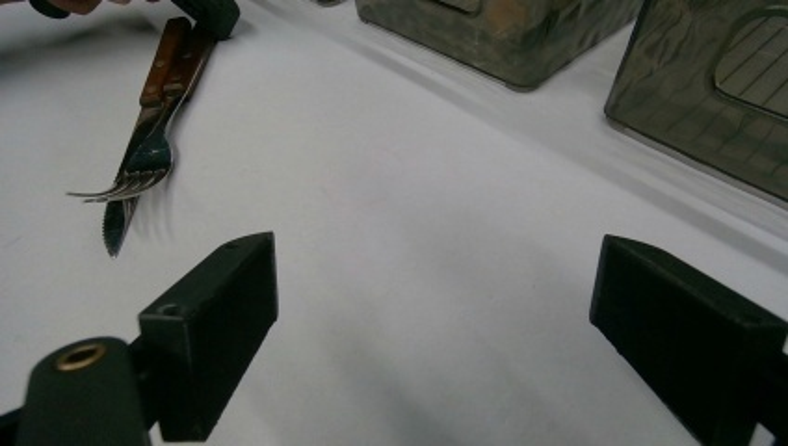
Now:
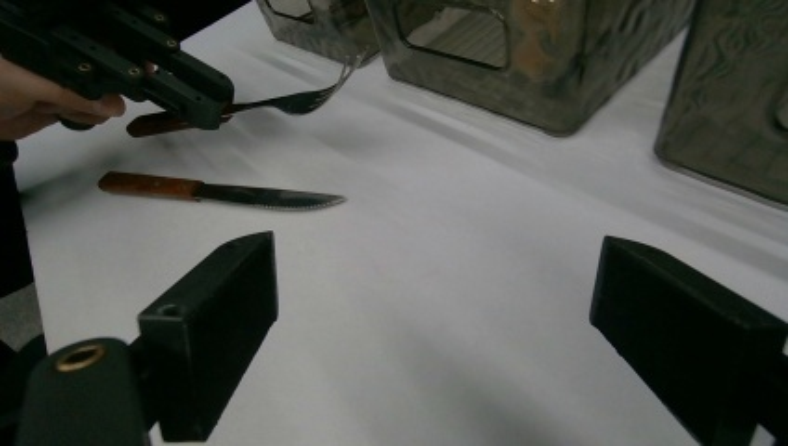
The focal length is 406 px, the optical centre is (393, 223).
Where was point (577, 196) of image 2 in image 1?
[530, 145]
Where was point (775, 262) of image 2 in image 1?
[694, 214]
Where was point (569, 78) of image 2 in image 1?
[537, 31]
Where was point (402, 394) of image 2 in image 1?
[344, 309]
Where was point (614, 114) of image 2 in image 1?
[572, 78]
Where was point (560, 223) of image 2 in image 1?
[512, 168]
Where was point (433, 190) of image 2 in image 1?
[394, 127]
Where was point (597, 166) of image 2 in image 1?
[552, 121]
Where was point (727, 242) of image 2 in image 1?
[657, 195]
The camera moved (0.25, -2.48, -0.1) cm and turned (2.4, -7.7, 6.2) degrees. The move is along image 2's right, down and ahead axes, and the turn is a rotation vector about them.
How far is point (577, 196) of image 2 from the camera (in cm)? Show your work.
Match in image 1: (530, 145)
Lens distortion: small
Without the rotation = (530, 145) rotated by (-2.4, 7.7, -6.2) degrees = (584, 141)
Disparity in y = 141 - 196 = -55 px
Pixels from centre = 141 - 223 = -82 px
Depth = (focal length · move down - pixels from centre · move ahead) / disparity = (406 · (-2.48) - (-82) · (-0.1)) / (-55) = (-1006.88 - 8.2) / (-55) = -1015.08 / (-55) = 18.5 cm
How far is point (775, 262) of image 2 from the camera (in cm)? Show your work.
Match in image 1: (694, 214)
Lens distortion: small
Without the rotation = (694, 214) rotated by (-2.4, 7.7, -6.2) degrees = (785, 191)
Disparity in y = 191 - 262 = -71 px
Pixels from centre = 191 - 223 = -32 px
Depth = (focal length · move down - pixels from centre · move ahead) / disparity = (406 · (-2.48) - (-32) · (-0.1)) / (-71) = (-1006.88 - 3.2) / (-71) = -1010.08 / (-71) = 14.2 cm
